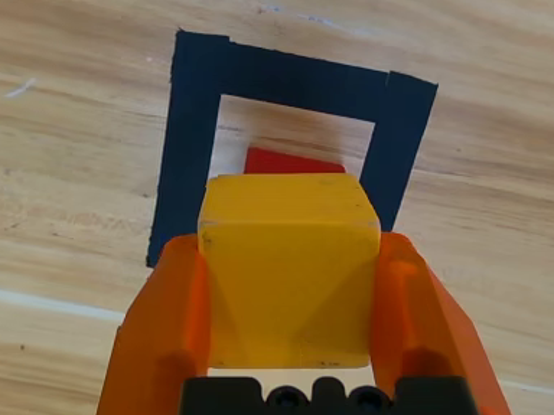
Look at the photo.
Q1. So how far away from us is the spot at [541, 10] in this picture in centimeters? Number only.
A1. 21.2

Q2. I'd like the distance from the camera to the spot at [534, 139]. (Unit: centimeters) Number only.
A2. 23.0

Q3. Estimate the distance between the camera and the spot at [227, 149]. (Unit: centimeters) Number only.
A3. 23.2

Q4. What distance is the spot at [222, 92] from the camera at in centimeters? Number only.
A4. 22.4

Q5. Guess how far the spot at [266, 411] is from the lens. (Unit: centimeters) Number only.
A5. 7.7

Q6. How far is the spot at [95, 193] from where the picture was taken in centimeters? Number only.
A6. 24.0

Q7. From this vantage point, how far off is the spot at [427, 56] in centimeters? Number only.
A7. 21.9

